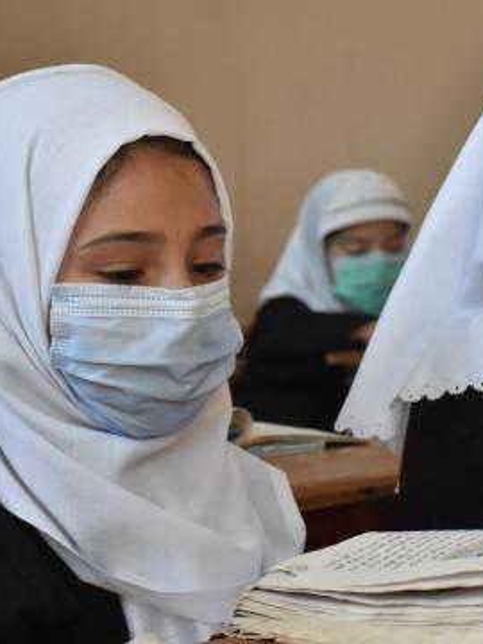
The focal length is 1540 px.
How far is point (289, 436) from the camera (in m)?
2.793
